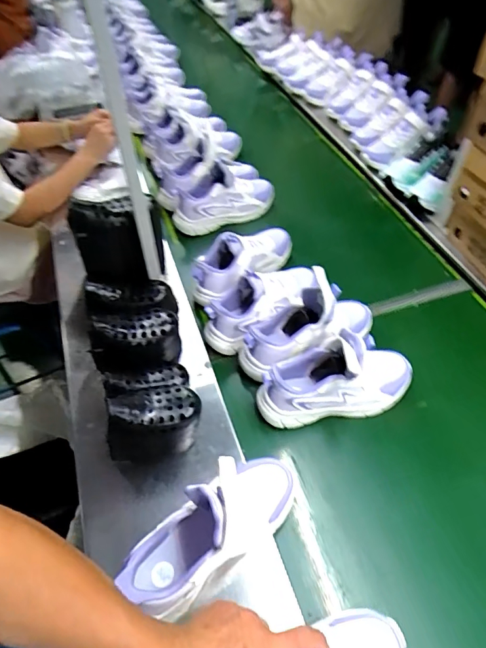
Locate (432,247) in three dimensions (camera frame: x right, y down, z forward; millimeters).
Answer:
(452, -183, 1012)

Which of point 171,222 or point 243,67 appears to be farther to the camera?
point 243,67

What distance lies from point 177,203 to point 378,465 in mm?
713

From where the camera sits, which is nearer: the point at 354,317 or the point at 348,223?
the point at 354,317

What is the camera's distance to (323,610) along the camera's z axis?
527 millimetres

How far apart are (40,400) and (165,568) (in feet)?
2.732

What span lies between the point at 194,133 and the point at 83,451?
816 millimetres

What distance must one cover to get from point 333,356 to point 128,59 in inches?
53.16

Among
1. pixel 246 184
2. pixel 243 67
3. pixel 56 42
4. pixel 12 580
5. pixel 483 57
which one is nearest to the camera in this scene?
pixel 12 580

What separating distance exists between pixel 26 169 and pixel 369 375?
1535 mm

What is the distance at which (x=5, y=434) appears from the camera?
112.7 centimetres

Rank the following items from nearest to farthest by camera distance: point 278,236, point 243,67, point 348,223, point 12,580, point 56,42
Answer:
point 12,580, point 278,236, point 348,223, point 56,42, point 243,67

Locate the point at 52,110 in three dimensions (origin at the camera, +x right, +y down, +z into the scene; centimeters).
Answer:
(-61.4, -68.8, 136.6)

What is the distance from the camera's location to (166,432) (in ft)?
1.821

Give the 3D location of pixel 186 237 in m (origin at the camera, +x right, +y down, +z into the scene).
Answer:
(-0.133, -0.204, 1.008)

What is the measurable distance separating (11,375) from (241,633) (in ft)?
5.117

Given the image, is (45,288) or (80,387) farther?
(45,288)

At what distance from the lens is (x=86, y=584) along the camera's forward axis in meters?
0.331

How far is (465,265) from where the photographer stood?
3.013ft

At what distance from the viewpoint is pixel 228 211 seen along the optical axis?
99.4 cm

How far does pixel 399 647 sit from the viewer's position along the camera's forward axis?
457 mm

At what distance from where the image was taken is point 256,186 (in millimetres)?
1045

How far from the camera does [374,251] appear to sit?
3.800 ft
